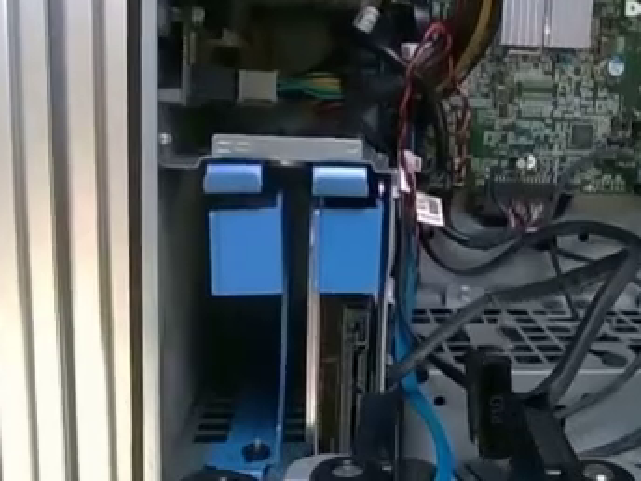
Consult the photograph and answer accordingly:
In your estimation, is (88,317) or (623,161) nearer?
(623,161)

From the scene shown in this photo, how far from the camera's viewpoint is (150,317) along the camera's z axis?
8.50 inches

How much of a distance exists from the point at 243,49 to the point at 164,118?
0.09 m

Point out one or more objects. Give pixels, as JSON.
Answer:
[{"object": "blue cable", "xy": [444, 461]}, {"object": "disk wire", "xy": [485, 396]}]

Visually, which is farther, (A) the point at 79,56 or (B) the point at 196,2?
(A) the point at 79,56

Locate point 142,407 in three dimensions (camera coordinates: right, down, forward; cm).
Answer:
(-5.0, 4.8, 22.1)

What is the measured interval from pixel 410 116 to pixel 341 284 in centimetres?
10.7

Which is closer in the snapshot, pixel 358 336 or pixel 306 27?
pixel 358 336

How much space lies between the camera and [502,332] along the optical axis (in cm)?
33.8

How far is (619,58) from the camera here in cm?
33.8

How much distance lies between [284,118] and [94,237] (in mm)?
134

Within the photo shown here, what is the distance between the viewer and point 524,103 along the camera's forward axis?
1.144 ft

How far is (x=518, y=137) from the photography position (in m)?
0.35

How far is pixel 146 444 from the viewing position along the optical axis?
223 mm

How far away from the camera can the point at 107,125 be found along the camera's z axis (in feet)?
1.19

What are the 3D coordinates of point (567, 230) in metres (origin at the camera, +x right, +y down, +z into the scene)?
(0.122, -0.005, 0.356)

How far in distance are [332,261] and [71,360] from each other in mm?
212

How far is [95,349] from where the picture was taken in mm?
384
